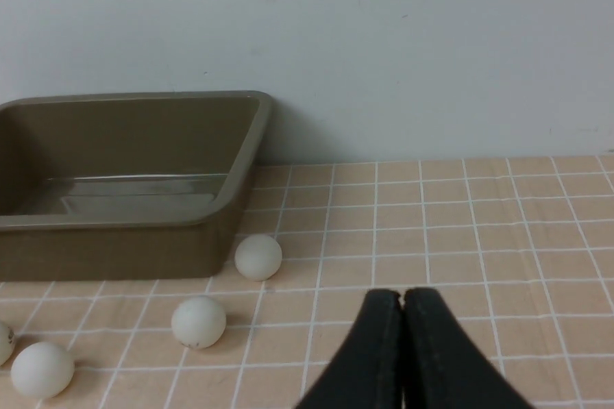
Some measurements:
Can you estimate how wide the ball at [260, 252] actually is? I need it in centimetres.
4.0 cm.
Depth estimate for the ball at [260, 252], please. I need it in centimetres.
52.5 cm.
